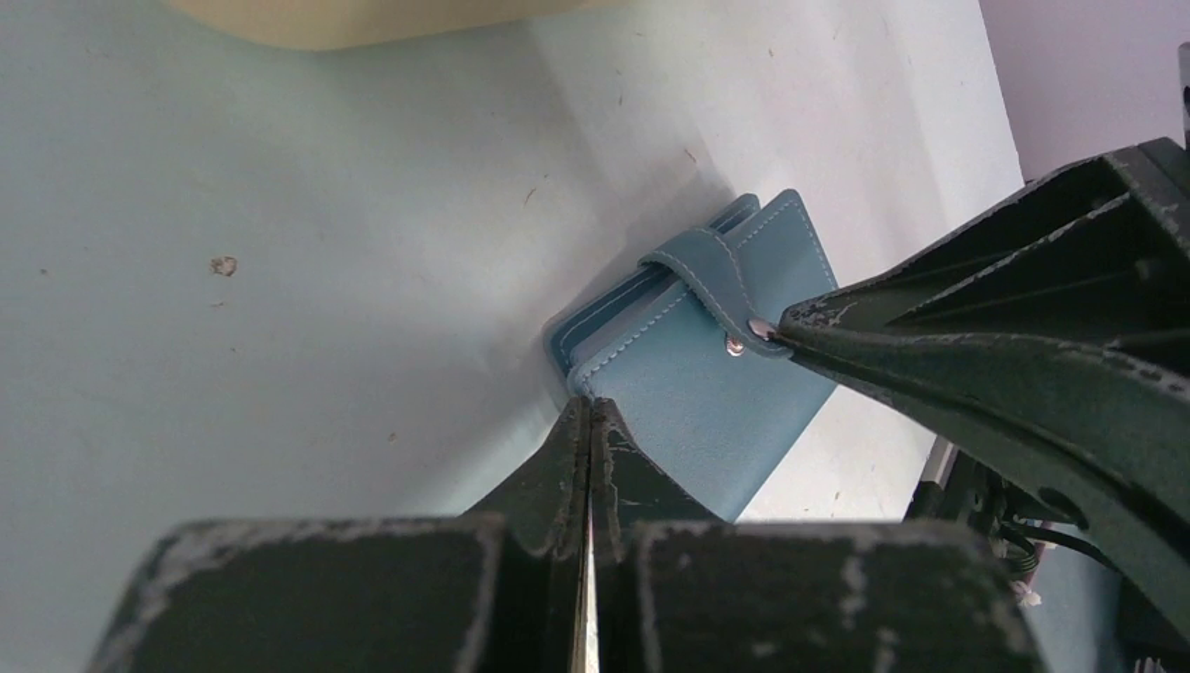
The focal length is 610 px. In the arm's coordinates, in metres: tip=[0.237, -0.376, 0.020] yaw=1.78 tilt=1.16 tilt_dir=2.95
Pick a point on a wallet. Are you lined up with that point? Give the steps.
Wallet: pixel (663, 347)
Spot straight below the gripper: (591, 410)
Error right in the picture ≈ 0.023 m
Error up in the picture ≈ 0.017 m
Picture right, in the arm's axes = (cos(yaw), sin(yaw)) = (cos(1.78), sin(1.78)) = (-0.208, 0.978)
Picture up, in the arm's axes = (-sin(yaw), cos(yaw)) = (-0.978, -0.208)
Move = error right × picture right + error up × picture up = 0.023 × (-0.208, 0.978) + 0.017 × (-0.978, -0.208) = (-0.021, 0.019) m
Target = tip + move = (0.237, -0.376) + (-0.021, 0.019) = (0.216, -0.357) m
Distance to move = √((-0.021)² + 0.019²) = 0.028 m
Lined up (within 0.02 m)? 0.028 ≥ 0.02, so no
